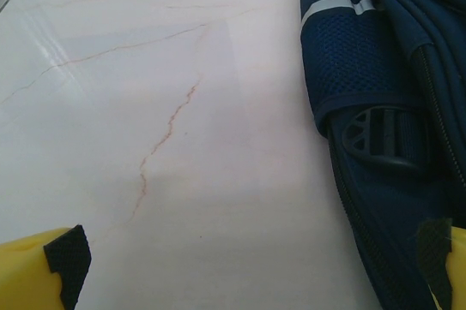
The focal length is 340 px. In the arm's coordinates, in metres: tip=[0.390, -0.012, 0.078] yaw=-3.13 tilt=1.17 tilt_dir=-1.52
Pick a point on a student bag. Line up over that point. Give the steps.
Student bag: at (418, 43)
Spot straight below the gripper: (267, 299)
Offset right in the image ≈ 0.073 m
Offset up in the image ≈ 0.084 m
Image right, in the arm's axes = (cos(yaw), sin(yaw)) = (cos(-3.13), sin(-3.13)) = (-1.000, -0.012)
Image up, in the arm's axes = (-sin(yaw), cos(yaw)) = (0.012, -1.000)
Move = offset right × image right + offset up × image up = 0.073 × (-1.000, -0.012) + 0.084 × (0.012, -1.000) = (-0.072, -0.085) m
New position = tip + move = (0.390, -0.012) + (-0.072, -0.085) = (0.318, -0.097) m
Distance to move = √((-0.072)² + (-0.085)²) = 0.111 m
Lined up before the move (within 0.02 m)? 0.111 ≥ 0.02, so no
